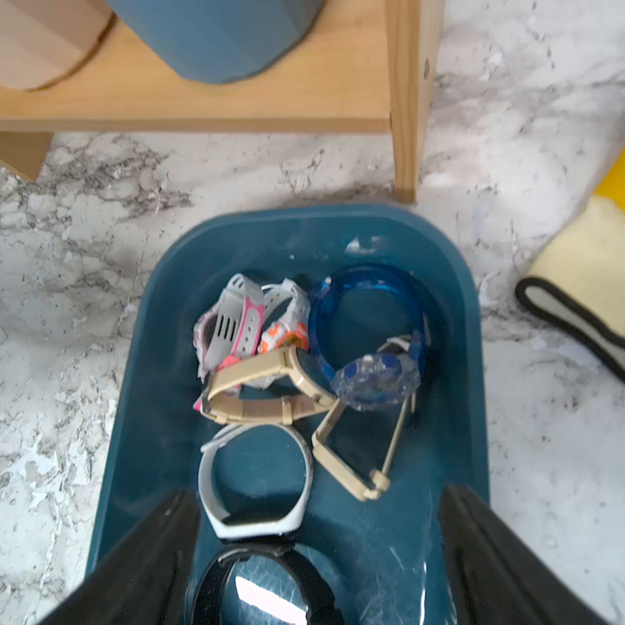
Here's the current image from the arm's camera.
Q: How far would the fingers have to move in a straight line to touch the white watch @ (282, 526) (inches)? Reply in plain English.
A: About 4.2 inches straight-line.
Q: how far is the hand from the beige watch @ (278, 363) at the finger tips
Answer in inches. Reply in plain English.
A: That's about 3.7 inches.
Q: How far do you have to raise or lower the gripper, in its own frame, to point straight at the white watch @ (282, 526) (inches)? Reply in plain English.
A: It's 3.6 inches down.
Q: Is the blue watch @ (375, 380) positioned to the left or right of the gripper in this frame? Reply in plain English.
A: Right.
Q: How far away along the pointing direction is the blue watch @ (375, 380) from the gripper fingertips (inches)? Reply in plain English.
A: Around 2.7 inches forward.
